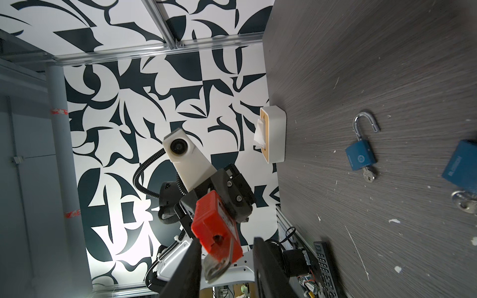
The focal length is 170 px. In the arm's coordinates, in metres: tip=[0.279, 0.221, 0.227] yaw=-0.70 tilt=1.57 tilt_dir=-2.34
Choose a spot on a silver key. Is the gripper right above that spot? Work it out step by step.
Silver key: at (215, 268)
Where the gripper would land: right of the picture
Offset right in the picture ≈ 0.021 m, ignoring height (the point only appears left of the landing spot because of the viewpoint)
Offset up in the picture ≈ -0.003 m
Picture right, in the arm's axes = (cos(yaw), sin(yaw)) = (cos(-0.70), sin(-0.70)) = (0.765, -0.644)
Picture up, in the arm's axes = (-sin(yaw), cos(yaw)) = (0.644, 0.765)
Move = offset right * picture right + offset up * picture up = 0.021 * (0.765, -0.644) + (-0.003) * (0.644, 0.765) = (0.014, -0.016) m
Target = tip + move = (0.279, 0.221) + (0.014, -0.016) = (0.293, 0.205) m
Distance to move = sqrt(0.014^2 + (-0.016)^2) = 0.021 m
Lined up (within 0.02 m)? 0.021 >= 0.02, so no
